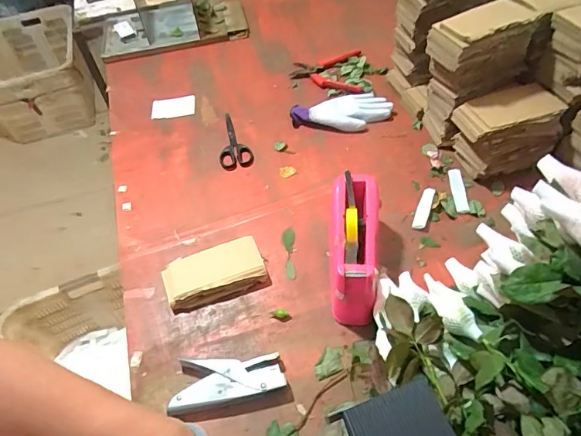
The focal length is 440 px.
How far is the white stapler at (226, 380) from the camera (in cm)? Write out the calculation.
Opposite edges: (167, 405), (287, 381)
Actual span across the view ~ 16.3 cm
Apparent span = sqrt((287 - 167)**2 + (405 - 381)**2) = 122 px
Depth = focal length * actual span / apparent span = 440 * 16.3 / 122 = 58.8 cm
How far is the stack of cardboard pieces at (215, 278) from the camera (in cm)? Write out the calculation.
Opposite edges: (165, 292), (263, 259)
Actual span across the view ~ 16.3 cm
Apparent span = sqrt((263 - 165)**2 + (292 - 259)**2) = 103 px
Depth = focal length * actual span / apparent span = 440 * 16.3 / 103 = 69.6 cm
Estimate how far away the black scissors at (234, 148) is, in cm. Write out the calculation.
Opposite edges: (225, 114), (253, 161)
Actual span across the view ~ 11.2 cm
Apparent span = sqrt((253 - 225)**2 + (161 - 114)**2) = 55 px
Depth = focal length * actual span / apparent span = 440 * 11.2 / 55 = 89.6 cm
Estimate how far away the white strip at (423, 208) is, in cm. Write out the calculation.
Opposite edges: (430, 187), (418, 230)
Actual span across the view ~ 7.5 cm
Apparent span = sqrt((430 - 418)**2 + (230 - 187)**2) = 45 px
Depth = focal length * actual span / apparent span = 440 * 7.5 / 45 = 73.3 cm
